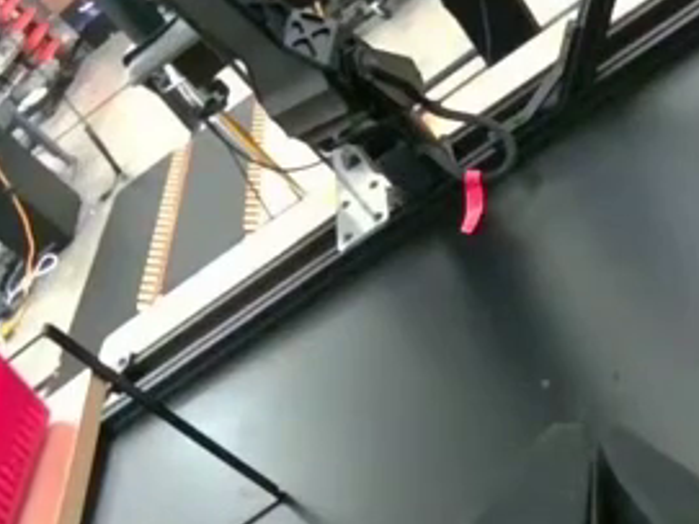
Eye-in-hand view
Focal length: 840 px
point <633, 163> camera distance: 25 inches.
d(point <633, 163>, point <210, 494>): 17 inches.
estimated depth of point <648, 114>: 27 inches.
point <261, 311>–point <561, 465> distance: 29 inches.
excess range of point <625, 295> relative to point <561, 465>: 18 inches.
